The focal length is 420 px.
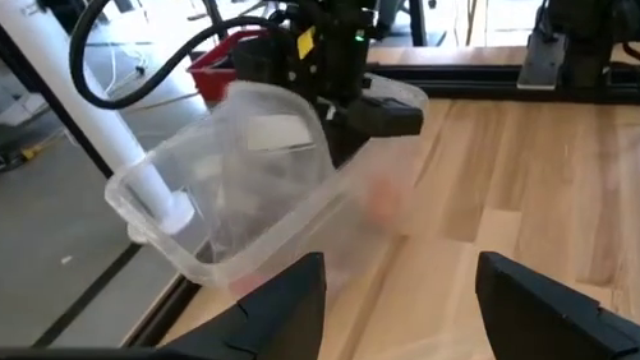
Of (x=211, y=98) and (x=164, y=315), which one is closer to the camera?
(x=164, y=315)

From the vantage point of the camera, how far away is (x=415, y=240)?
1.428ft

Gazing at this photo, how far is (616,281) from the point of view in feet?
1.114

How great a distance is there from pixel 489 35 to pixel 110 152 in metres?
2.126

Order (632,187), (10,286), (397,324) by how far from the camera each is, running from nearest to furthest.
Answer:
(397,324) < (632,187) < (10,286)

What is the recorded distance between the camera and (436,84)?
0.653 meters

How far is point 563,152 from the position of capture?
480mm

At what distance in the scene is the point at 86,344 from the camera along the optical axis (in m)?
1.420

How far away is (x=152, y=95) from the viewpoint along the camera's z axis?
294.6cm

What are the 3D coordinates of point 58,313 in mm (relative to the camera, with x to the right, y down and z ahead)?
(-962, 494, 1570)

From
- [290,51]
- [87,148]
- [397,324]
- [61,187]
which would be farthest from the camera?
[61,187]

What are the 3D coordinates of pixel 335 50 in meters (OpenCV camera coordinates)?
(0.012, -0.099, 0.321)

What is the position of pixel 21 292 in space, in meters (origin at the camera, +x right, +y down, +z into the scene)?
(-1.191, 0.455, 1.718)

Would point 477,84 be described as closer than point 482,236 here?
No

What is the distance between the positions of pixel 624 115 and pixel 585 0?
156 mm

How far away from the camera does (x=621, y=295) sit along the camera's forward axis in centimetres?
32.8

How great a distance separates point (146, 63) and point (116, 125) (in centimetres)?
208.2

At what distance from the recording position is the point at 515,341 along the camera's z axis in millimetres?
78

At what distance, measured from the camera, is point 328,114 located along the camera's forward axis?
0.332 meters

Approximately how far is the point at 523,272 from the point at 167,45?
3918 mm

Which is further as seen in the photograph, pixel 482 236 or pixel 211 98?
pixel 211 98

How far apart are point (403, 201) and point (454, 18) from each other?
2.563 metres

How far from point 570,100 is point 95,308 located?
1.626m
